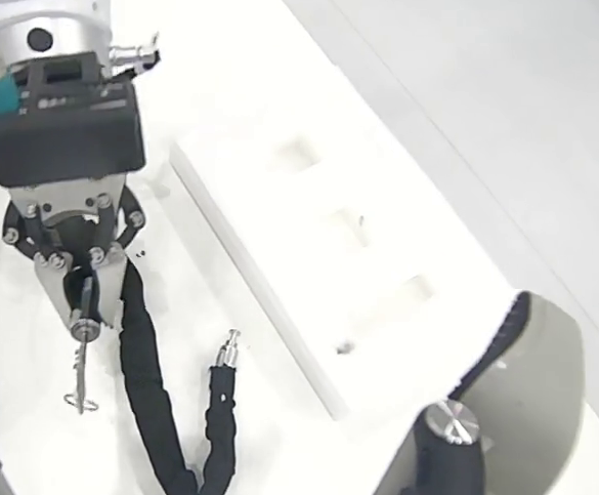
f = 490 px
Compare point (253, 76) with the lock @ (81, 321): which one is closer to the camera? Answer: I'd say the lock @ (81, 321).
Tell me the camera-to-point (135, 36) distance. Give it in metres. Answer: About 0.549 metres.
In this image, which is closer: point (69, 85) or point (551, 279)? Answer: That would be point (69, 85).
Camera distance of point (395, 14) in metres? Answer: It's about 1.587 metres away.
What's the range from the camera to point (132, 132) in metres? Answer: That's 0.204 metres.
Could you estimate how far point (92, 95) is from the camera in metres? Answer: It's about 0.202 metres away.
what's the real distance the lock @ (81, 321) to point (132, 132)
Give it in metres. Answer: Around 0.141 metres, point to point.
